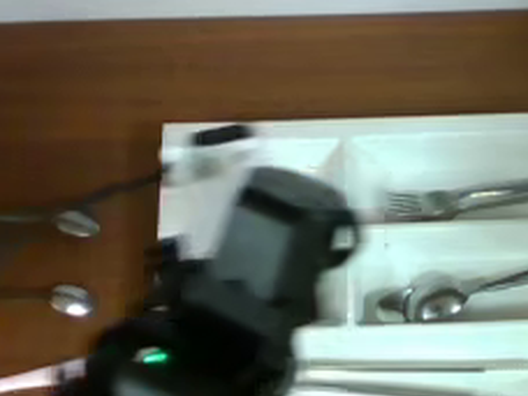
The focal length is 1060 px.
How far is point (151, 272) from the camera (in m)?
0.640
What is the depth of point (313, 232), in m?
0.533
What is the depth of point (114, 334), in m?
0.516
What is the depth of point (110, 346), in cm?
51.0
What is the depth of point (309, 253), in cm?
53.9
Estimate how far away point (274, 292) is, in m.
0.532
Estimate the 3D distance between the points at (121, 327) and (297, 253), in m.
0.095
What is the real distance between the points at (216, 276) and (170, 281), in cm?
12.7
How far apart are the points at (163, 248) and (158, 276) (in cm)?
2.3
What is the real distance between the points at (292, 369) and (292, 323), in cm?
3.0
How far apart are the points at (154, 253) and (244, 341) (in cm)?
15.4
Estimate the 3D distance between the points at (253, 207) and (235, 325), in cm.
6.2
